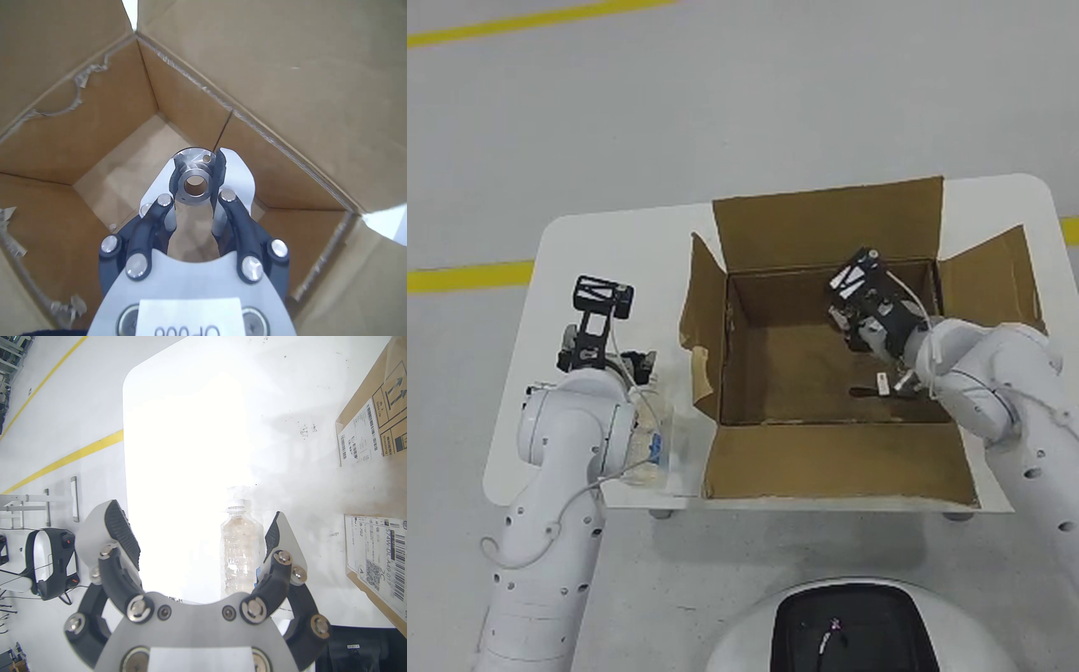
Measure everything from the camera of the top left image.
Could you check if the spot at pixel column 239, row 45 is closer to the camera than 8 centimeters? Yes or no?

No.

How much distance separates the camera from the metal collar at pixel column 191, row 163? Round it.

Close to 12 centimeters.

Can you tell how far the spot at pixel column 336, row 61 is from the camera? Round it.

8 centimeters from the camera.

